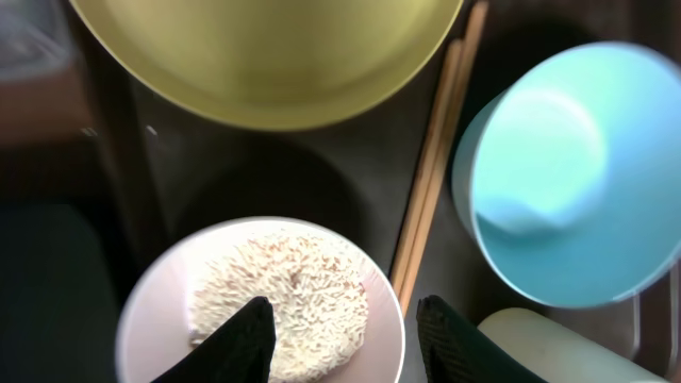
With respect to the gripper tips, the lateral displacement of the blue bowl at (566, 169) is 13 cm to the right.
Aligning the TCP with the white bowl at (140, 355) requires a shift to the left.
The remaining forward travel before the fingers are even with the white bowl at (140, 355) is 3 cm.
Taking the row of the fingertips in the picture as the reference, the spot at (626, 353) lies below it.
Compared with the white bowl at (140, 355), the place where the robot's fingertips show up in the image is higher.
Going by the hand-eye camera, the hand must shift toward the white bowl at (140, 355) down.
